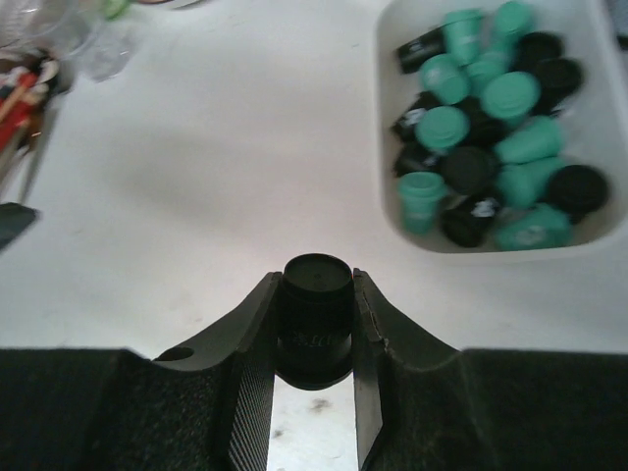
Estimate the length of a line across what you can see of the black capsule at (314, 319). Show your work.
Actual span ≈ 4.8 cm
Opposite edges: (313, 389), (316, 253)
Span in pixels = √((316 - 313)² + (389 - 253)²) = 136 px
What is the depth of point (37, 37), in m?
0.503
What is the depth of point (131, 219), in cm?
41.4
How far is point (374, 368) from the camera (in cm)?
7.2
